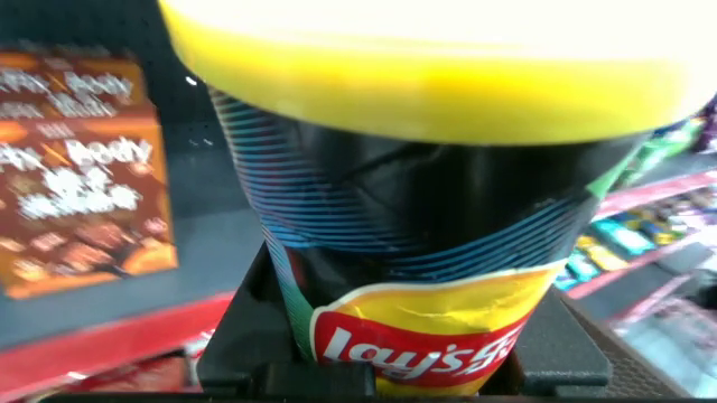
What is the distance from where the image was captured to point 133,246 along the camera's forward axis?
347 millimetres

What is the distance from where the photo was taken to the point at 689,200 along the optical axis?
1.662 m

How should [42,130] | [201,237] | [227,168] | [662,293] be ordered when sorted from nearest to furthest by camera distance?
[42,130]
[201,237]
[227,168]
[662,293]

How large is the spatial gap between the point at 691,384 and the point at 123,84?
2147mm

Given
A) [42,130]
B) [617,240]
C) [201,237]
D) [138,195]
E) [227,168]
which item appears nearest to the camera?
[42,130]

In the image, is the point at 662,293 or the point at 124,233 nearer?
the point at 124,233

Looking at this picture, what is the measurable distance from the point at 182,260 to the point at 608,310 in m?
1.750

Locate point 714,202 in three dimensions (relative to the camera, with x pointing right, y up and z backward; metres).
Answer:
(1.701, -0.008, -1.726)

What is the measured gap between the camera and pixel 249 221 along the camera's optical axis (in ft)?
1.529

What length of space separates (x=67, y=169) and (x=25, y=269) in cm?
10.7

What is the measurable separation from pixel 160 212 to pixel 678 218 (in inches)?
76.62

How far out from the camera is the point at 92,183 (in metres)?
0.294

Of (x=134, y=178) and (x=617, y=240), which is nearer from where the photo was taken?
(x=134, y=178)

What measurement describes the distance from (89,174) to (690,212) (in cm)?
213.2

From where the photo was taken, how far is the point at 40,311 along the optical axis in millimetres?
321

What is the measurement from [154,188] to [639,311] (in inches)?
77.21

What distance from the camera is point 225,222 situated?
0.457m

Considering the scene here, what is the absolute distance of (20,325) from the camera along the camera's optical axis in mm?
310

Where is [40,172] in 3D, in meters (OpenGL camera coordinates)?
(-0.236, 0.021, -0.273)

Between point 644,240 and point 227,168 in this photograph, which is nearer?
point 227,168

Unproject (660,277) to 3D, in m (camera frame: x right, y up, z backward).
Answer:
(1.480, -0.373, -1.763)

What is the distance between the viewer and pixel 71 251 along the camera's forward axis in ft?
1.051

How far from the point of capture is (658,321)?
5.632 feet
